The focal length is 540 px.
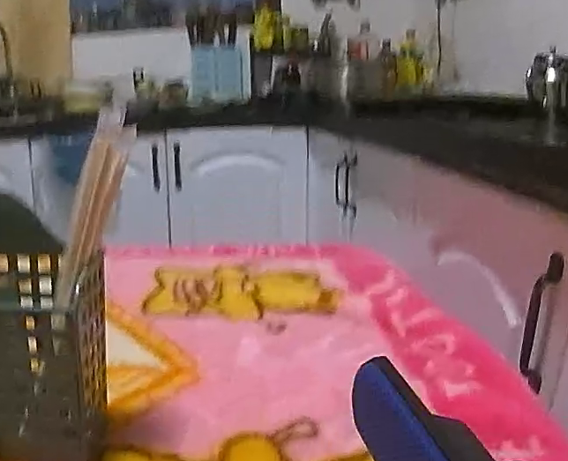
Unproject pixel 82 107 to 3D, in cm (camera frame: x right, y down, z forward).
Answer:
(-69.2, -43.6, 176.4)

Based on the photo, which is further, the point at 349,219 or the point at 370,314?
the point at 349,219

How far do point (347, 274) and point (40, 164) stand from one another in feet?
3.806

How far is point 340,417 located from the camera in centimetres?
35.7

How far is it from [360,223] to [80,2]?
5.304 ft

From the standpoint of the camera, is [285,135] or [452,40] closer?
[285,135]

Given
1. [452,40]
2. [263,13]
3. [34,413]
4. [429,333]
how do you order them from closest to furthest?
[34,413]
[429,333]
[452,40]
[263,13]

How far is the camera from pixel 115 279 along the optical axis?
62.0cm

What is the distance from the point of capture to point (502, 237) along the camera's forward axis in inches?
20.88

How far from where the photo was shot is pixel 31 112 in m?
1.852

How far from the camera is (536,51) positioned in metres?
1.243

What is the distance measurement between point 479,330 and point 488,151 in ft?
0.641

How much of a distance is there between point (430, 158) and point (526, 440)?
1.392ft

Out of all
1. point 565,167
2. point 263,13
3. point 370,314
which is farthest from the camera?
point 263,13

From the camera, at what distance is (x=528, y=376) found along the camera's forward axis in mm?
447

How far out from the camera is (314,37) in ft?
6.554

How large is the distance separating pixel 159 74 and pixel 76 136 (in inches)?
25.38

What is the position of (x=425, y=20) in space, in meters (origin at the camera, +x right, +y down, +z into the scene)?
(0.567, -0.759, 1.884)

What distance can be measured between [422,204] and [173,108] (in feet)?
3.592

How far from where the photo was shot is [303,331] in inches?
19.54

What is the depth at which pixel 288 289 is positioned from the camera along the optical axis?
0.603 m

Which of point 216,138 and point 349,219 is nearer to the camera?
point 349,219

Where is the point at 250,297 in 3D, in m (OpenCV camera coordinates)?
(-0.034, 0.071, 0.578)
